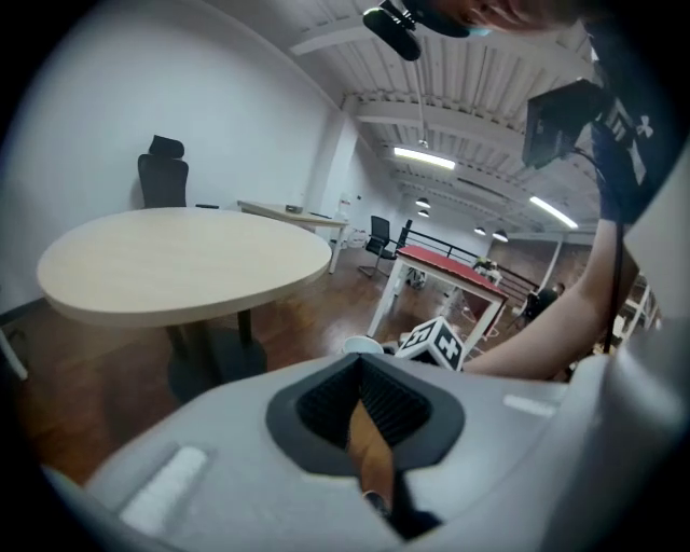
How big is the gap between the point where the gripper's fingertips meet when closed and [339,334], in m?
1.04

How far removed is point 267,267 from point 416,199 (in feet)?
17.21

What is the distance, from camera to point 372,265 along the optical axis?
2929 millimetres

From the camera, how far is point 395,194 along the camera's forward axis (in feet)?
15.47

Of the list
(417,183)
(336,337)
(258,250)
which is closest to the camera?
(258,250)

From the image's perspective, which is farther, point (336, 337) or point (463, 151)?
point (463, 151)

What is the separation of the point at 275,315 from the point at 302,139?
208.8cm

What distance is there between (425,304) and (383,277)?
2.502 feet

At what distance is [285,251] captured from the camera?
0.40m

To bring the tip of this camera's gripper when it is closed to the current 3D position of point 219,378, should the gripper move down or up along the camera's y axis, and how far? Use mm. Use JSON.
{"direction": "down", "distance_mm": 329}

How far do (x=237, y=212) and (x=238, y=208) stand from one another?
100.1 cm

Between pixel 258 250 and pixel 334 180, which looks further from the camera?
pixel 334 180

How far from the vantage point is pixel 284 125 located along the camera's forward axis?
139.8 centimetres

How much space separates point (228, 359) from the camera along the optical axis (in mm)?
637

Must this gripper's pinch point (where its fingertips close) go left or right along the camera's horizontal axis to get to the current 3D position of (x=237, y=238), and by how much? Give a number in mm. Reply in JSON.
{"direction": "left", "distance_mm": 318}

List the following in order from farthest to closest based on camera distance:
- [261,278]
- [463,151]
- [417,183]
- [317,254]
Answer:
1. [417,183]
2. [463,151]
3. [317,254]
4. [261,278]

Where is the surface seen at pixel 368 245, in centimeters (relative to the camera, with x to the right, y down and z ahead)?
(26.8, -39.2, 241.4)

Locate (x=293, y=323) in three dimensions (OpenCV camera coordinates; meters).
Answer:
(-0.385, 0.359, 1.048)

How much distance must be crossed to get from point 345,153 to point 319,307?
2276 millimetres

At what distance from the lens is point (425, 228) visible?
15.104ft

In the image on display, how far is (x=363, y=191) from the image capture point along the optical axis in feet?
11.85

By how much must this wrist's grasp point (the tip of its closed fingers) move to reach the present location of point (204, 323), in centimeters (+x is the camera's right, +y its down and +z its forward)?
(-40.9, 9.2, 23.8)

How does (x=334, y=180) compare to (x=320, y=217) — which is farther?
(x=334, y=180)

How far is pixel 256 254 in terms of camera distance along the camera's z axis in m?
0.33

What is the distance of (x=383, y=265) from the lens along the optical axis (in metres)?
3.09

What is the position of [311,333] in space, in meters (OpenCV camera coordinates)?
(-0.257, 0.409, 1.013)

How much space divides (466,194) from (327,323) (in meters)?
4.95
